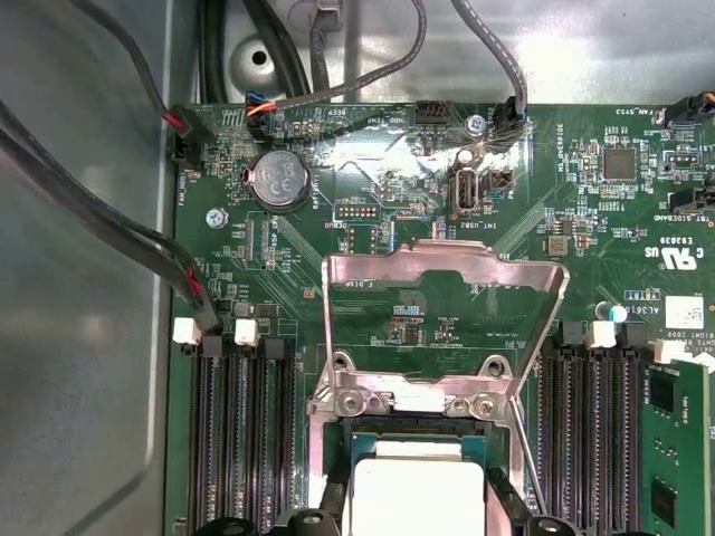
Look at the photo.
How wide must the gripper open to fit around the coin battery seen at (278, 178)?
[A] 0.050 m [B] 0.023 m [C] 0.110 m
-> B
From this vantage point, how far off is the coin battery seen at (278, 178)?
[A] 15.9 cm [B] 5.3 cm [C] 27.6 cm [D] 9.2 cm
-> A
